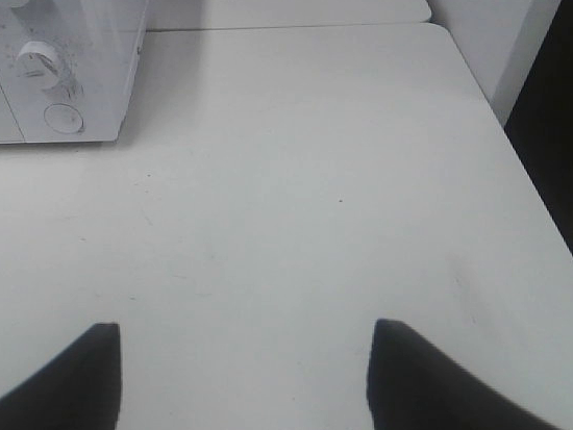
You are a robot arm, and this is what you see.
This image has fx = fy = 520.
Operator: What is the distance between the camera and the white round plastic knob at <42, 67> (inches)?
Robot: Approximately 17.4 in
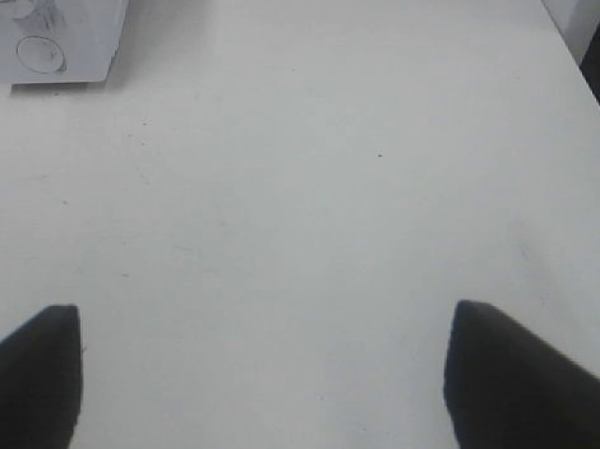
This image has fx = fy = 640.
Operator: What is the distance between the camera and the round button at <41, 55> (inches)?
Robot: Approximately 19.8 in
